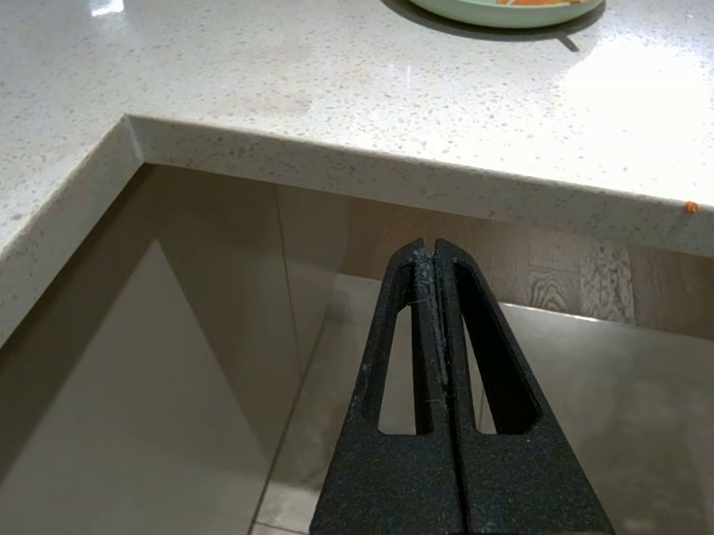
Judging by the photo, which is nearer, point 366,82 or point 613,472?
point 366,82

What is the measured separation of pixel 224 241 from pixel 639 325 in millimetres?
1108

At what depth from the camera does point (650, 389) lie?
3.944 feet

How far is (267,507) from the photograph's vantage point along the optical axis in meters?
1.03

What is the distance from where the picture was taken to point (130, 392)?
0.45 meters

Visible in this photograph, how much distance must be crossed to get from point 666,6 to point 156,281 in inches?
18.81

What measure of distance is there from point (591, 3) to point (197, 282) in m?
0.40

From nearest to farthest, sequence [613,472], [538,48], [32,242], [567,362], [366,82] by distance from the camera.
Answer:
[32,242], [366,82], [538,48], [613,472], [567,362]

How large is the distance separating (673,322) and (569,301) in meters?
0.25

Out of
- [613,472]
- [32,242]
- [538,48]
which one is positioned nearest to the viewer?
[32,242]

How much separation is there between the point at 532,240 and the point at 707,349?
1.616 feet

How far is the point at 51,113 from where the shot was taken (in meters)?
0.35

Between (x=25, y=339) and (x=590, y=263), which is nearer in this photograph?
(x=25, y=339)

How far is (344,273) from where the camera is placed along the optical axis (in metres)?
1.42

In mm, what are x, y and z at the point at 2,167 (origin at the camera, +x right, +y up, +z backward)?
(-190, 53, -314)

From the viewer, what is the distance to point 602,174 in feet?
1.03

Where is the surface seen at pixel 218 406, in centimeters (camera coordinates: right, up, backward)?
(-16.0, -16.3, -66.3)

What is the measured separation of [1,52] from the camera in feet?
1.30

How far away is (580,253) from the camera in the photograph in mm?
1481

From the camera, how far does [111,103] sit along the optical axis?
0.35 m

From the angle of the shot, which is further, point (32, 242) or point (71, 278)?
point (71, 278)

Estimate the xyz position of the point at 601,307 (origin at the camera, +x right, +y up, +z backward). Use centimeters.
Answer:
(59.4, -9.9, -135.6)

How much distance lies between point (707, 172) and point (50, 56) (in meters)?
0.42
